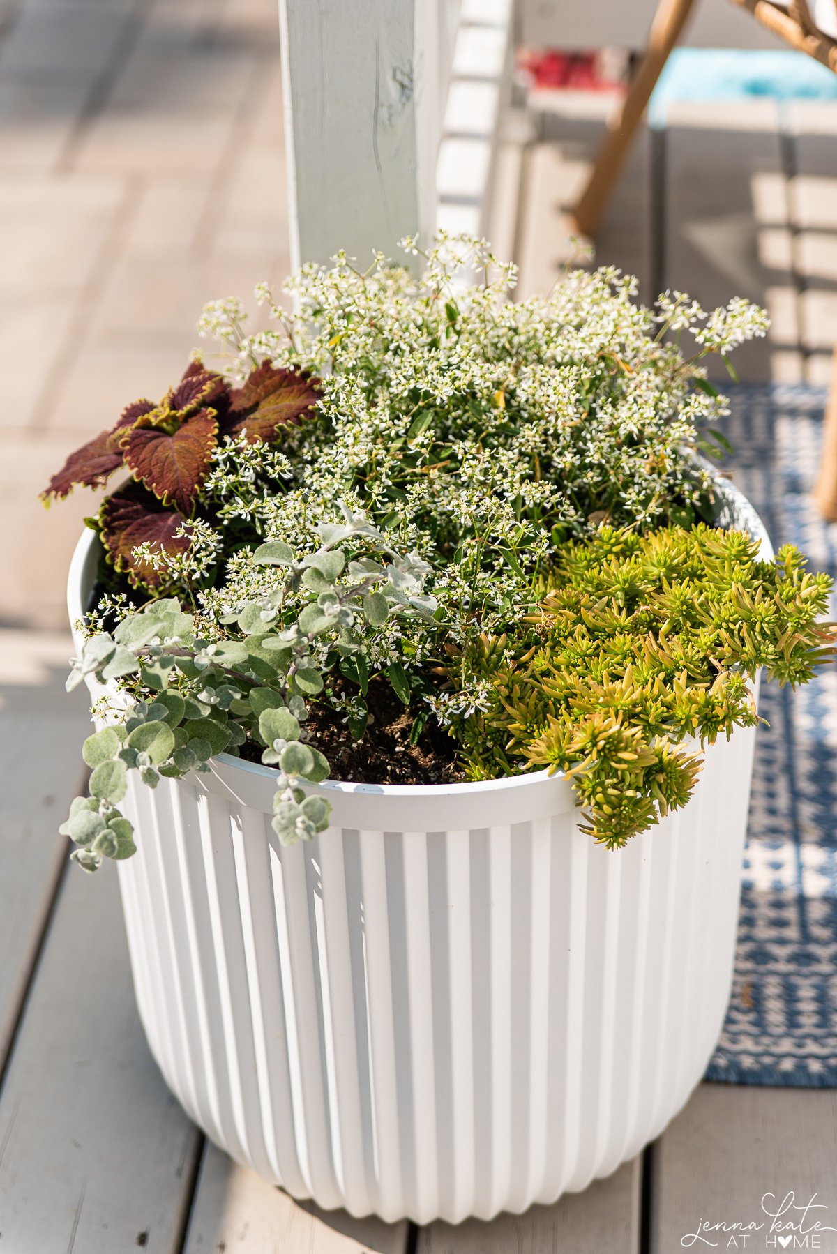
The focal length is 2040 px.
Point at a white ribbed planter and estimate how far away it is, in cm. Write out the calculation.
Pixel: (430, 976)
Opposite edges: (134, 966), (727, 991)
Size in the image = sqrt((727 - 134)**2 + (991 - 966)**2) = 594 px
Real size ~ 35.1 cm
Distance = focal length * real size / size in the image = 2040 * 35.1 / 594 = 120.5 cm
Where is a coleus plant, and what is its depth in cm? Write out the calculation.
Pixel: (176, 455)
Opposite edges: (98, 523), (291, 367)
Size in the image = sqrt((291 - 98)**2 + (523 - 367)**2) = 248 px
Real size ~ 15.1 cm
Distance = focal length * real size / size in the image = 2040 * 15.1 / 248 = 124.2 cm
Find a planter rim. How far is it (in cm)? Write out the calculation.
Pixel: (463, 790)
Opposite edges: (102, 690), (769, 559)
Size in the image = sqrt((769 - 102)**2 + (690 - 559)**2) = 680 px
Real size ~ 37.8 cm
Distance = focal length * real size / size in the image = 2040 * 37.8 / 680 = 113.4 cm
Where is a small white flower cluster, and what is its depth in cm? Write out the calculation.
Pixel: (469, 424)
Opposite edges: (213, 469), (761, 334)
Size in the image = sqrt((761 - 213)**2 + (469 - 334)**2) = 564 px
Real size ~ 34.9 cm
Distance = focal length * real size / size in the image = 2040 * 34.9 / 564 = 126.2 cm
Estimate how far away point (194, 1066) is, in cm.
131.3
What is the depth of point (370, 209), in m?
1.467
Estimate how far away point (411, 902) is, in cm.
114.1
